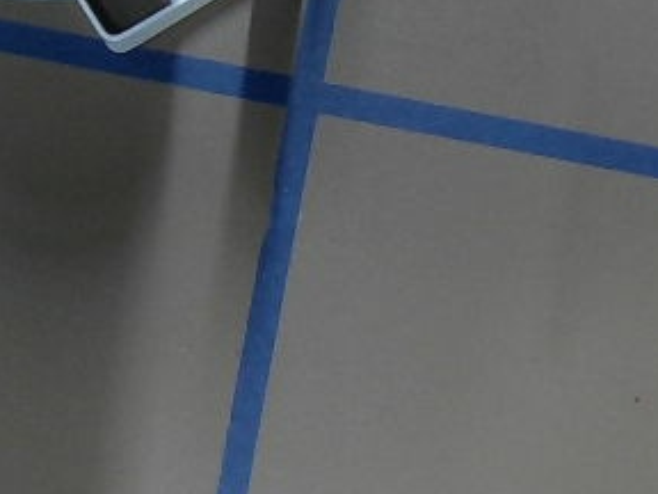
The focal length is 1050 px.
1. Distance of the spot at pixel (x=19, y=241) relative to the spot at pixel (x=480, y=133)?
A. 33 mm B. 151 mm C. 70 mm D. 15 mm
B
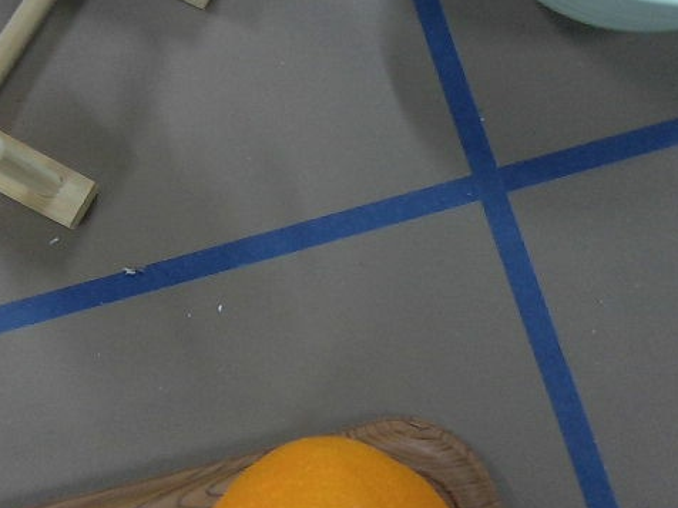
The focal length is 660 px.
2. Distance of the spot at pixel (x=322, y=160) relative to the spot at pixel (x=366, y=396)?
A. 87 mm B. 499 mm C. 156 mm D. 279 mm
A
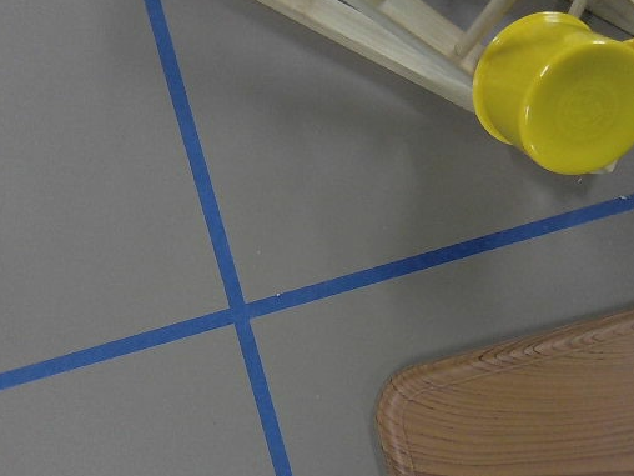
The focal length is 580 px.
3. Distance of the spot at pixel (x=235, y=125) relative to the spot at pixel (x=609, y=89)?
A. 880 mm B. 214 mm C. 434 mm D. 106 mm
B
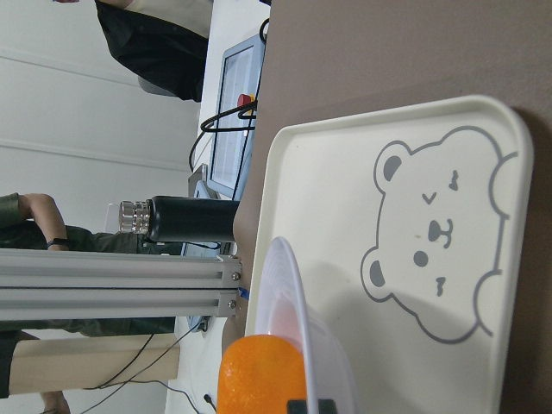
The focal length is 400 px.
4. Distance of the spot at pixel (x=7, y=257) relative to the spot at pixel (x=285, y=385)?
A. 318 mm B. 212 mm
A
